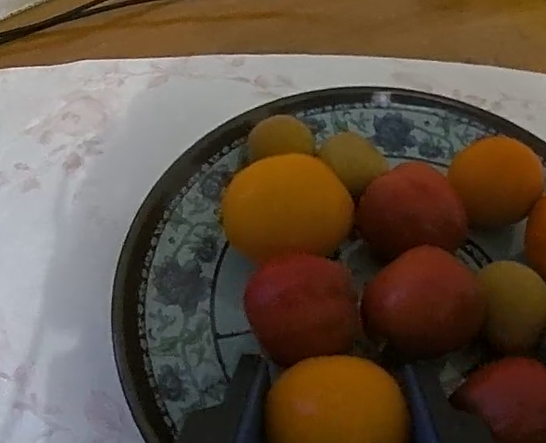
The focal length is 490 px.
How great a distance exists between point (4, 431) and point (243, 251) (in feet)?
0.307

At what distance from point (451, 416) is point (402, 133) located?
0.125 meters

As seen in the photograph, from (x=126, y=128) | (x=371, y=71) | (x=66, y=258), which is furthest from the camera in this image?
(x=371, y=71)

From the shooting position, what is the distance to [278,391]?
0.103 meters

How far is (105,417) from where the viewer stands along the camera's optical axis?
0.127 meters

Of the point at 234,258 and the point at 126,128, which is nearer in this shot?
the point at 234,258

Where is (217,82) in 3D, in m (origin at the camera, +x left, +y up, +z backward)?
(0.029, 0.069, -0.236)

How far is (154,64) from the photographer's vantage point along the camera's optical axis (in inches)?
9.81

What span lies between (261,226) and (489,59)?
0.208 meters

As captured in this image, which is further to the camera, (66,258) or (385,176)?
(66,258)

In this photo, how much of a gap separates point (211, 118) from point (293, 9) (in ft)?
0.419

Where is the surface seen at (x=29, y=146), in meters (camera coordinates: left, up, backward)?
(0.113, 0.035, -0.204)

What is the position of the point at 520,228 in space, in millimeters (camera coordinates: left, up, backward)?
(-85, -2, -154)

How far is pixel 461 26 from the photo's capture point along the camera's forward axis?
287mm

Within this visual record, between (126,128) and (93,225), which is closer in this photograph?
(93,225)

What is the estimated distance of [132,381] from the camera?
116 millimetres

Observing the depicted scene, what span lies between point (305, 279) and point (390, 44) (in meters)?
0.201

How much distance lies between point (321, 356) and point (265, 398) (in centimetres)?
1.8

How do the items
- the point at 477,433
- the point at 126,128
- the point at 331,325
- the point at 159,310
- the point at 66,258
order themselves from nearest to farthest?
the point at 477,433 → the point at 331,325 → the point at 159,310 → the point at 66,258 → the point at 126,128

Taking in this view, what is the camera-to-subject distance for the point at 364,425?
9.4 centimetres

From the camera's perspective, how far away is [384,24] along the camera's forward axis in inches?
11.20

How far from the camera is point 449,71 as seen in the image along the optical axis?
0.242 metres

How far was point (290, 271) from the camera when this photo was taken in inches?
4.68
